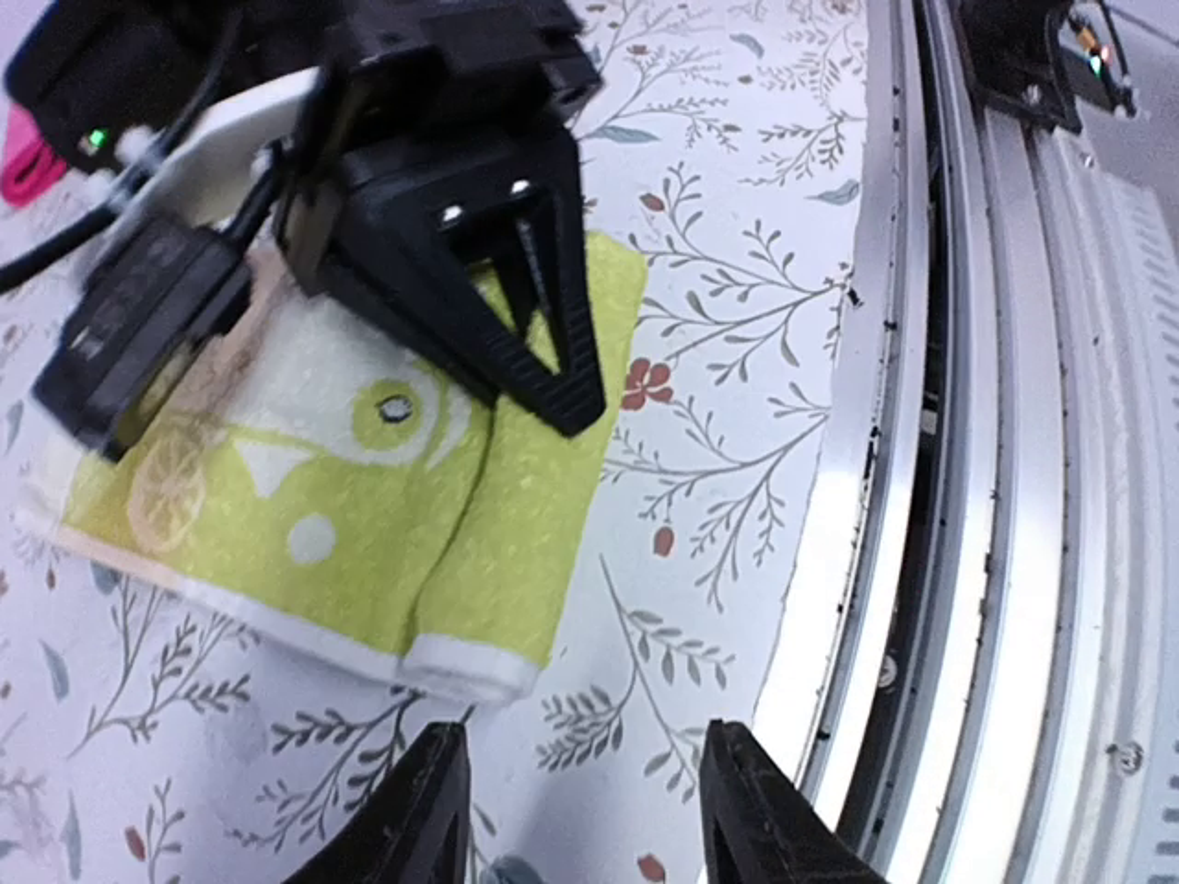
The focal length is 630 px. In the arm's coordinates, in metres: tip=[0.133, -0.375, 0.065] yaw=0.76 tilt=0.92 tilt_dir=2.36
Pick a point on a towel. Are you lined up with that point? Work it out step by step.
Towel: pixel (321, 488)
Where the gripper would land if it went straight down: (595, 744)
Gap right in the image ≈ -0.076 m
Gap up in the image ≈ 0.065 m
Image right, in the arm's axes = (cos(yaw), sin(yaw)) = (cos(0.76), sin(0.76)) = (0.725, 0.689)
Image up, in the arm's axes = (-sin(yaw), cos(yaw)) = (-0.689, 0.725)
Move = gap right × image right + gap up × image up = -0.076 × (0.725, 0.689) + 0.065 × (-0.689, 0.725) = (-0.100, -0.005) m
New position = tip + move = (0.133, -0.375) + (-0.100, -0.005) = (0.033, -0.380) m
Length of the move = √((-0.100)² + (-0.005)²) = 0.100 m
Lined up (within 0.02 m)? 0.100 ≥ 0.02, so no
